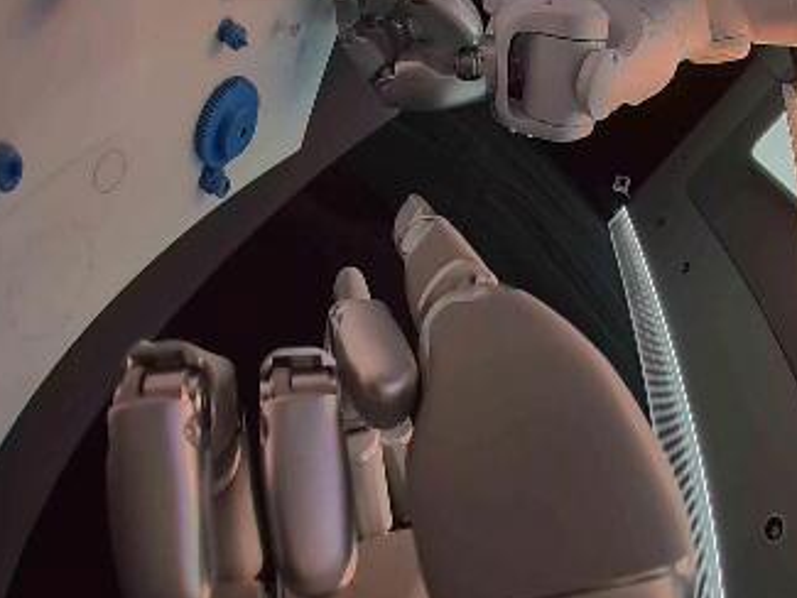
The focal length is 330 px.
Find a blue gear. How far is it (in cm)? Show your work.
Pixel: (226, 123)
Edges: (209, 167), (244, 78)
Apparent size = √((244 − 209)² + (167 − 78)²) = 96 px
Real size ≈ 5.9 cm
Distance = focal length × real size ÷ apparent size = 330 × 5.9 ÷ 96 = 20.3 cm
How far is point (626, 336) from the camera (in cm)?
195.1
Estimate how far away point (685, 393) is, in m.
1.516
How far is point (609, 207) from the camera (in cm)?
293.2
